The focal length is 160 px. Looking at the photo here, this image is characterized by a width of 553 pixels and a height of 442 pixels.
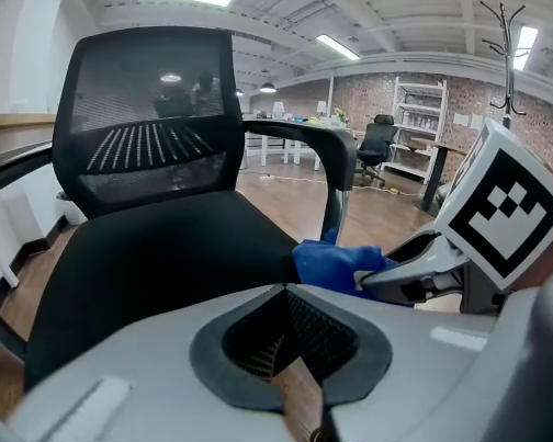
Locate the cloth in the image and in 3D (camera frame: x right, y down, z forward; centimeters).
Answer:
[341,265], at (7.7, 5.4, 18.7)

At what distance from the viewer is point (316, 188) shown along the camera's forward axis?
1904mm

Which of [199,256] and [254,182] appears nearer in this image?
[199,256]

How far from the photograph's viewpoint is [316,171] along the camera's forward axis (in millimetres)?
2578

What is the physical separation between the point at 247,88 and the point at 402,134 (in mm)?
4886

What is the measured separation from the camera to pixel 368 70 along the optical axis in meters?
2.874

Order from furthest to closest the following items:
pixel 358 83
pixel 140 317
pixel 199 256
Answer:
pixel 358 83 → pixel 199 256 → pixel 140 317

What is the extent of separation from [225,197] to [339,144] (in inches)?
14.04

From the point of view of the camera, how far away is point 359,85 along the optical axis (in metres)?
3.232

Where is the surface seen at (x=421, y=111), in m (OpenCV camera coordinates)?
(2.809, -2.061, 2.143)

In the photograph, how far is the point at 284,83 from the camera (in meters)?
4.663

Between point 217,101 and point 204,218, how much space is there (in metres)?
0.307

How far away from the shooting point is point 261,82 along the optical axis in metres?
4.451

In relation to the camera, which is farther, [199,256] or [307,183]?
[307,183]

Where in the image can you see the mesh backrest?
[147,115]

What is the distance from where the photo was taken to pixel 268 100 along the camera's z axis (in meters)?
4.638

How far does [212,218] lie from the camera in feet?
1.217

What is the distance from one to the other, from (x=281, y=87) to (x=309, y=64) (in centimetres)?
152.2

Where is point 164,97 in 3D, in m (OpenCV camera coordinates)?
(-0.284, -0.302, 0.302)
